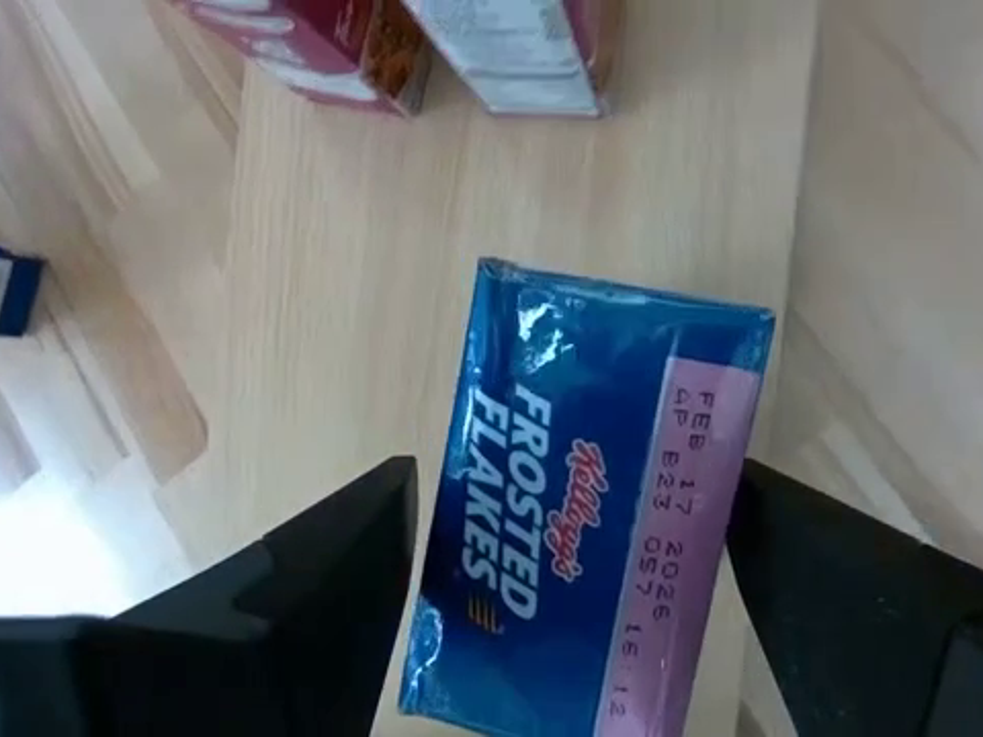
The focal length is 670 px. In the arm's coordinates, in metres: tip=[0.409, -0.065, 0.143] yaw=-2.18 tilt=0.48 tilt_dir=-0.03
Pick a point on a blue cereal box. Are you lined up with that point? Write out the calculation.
Blue cereal box: pixel (611, 371)
Spot straight below the gripper: (580, 489)
Offset right in the picture ≈ 0.008 m
Offset up in the picture ≈ 0.019 m
Picture right, in the arm's axes = (cos(yaw), sin(yaw)) = (cos(-2.18), sin(-2.18)) = (-0.572, -0.820)
Picture up, in the arm's axes = (-sin(yaw), cos(yaw)) = (0.820, -0.572)
Move = offset right × picture right + offset up × picture up = 0.008 × (-0.572, -0.820) + 0.019 × (0.820, -0.572) = (0.011, -0.017) m
Target = tip + move = (0.409, -0.065) + (0.011, -0.017) = (0.420, -0.082) m
Length of the move = √(0.011² + (-0.017)²) = 0.02025 m
Lined up (within 0.02 m)? 0.02025 ≥ 0.02, so no
